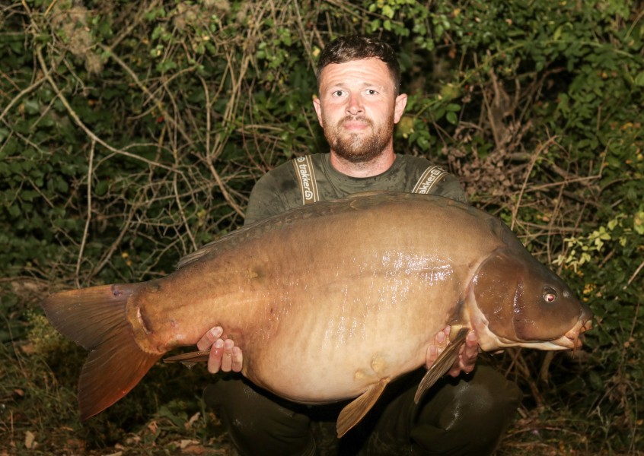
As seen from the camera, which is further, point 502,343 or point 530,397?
point 530,397

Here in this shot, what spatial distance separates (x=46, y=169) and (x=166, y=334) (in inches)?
99.1

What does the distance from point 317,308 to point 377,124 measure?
871 mm

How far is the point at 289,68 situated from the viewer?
4.49 meters

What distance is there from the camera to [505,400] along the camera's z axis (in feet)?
8.59

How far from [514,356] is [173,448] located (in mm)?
1568

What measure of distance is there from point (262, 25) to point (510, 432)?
2.40 metres

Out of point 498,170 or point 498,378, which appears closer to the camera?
point 498,378

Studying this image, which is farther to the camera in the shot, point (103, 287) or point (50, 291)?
point (50, 291)

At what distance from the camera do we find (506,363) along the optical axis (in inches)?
154

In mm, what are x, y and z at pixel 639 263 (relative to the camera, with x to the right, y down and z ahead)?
(1407, 157, 3650)

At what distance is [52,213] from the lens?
4.59 m

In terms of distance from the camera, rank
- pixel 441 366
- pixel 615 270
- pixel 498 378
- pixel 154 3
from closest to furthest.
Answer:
pixel 441 366, pixel 498 378, pixel 615 270, pixel 154 3

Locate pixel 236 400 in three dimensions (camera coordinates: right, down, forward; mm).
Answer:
(-275, 554, 2650)

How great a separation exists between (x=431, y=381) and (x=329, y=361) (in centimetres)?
28

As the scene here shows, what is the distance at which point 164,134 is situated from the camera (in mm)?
4707

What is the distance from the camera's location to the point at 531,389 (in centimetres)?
384

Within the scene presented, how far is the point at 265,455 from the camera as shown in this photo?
8.93 ft

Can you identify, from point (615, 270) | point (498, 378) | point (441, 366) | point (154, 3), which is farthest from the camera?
point (154, 3)

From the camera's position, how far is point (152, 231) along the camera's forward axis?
447 cm

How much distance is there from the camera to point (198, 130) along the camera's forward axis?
14.9 feet

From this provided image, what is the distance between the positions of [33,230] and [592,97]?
122 inches

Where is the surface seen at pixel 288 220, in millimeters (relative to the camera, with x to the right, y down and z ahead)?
(-95, -22, 2305)
